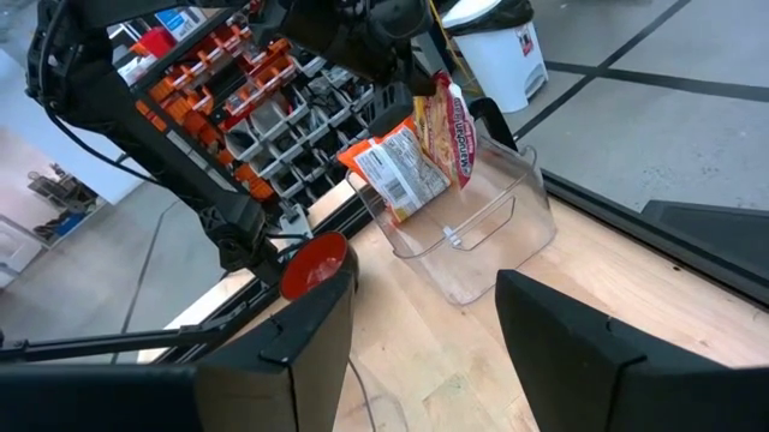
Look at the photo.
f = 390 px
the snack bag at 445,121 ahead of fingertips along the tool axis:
36.9 cm.
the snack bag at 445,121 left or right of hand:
Right.
